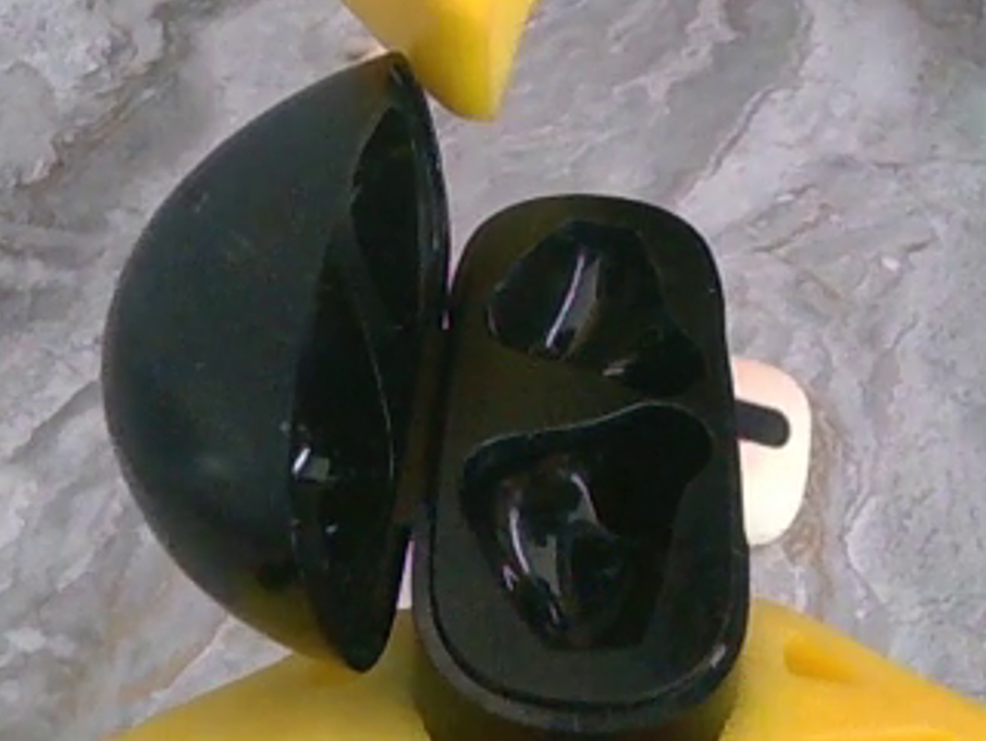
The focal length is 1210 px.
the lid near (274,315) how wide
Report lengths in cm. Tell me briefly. Best guess: 2.1cm.
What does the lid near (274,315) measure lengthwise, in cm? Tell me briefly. Roughly 3.3cm.
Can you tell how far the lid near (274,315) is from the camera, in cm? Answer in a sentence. The lid near (274,315) sits about 6.7cm away.
